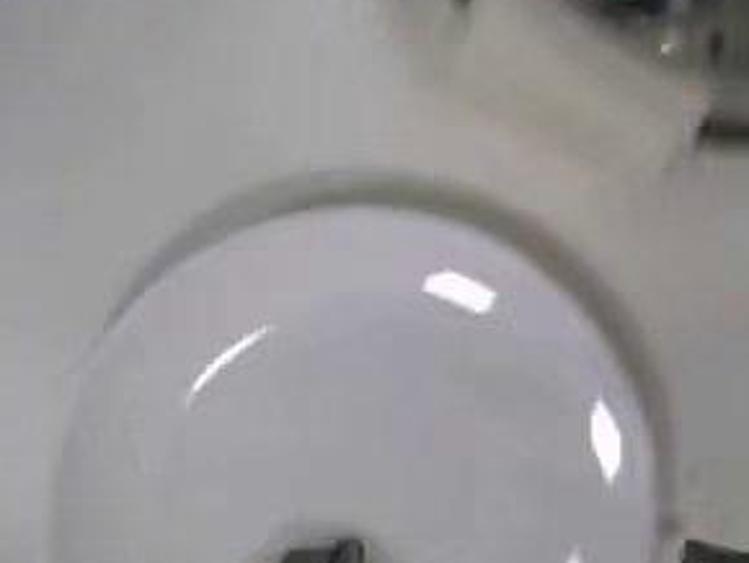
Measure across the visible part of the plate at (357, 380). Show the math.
Real span ≈ 30.2 cm
Opposite edges: (56, 545), (624, 371)
Span in pixels = sqrt((624 - 56)^2 + (545 - 371)^2) = 594 px
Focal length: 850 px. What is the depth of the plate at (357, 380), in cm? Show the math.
Distance from the camera = focal length * real span / span in pixels = 850 * 30.2 / 594 = 43.2 cm
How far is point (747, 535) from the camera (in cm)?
49.8
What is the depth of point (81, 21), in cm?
43.3
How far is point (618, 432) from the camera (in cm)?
45.8
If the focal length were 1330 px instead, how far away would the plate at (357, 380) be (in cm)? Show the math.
Distance from the camera = focal length * real span / span in pixels = 1330 * 30.2 / 594 = 67.6 cm
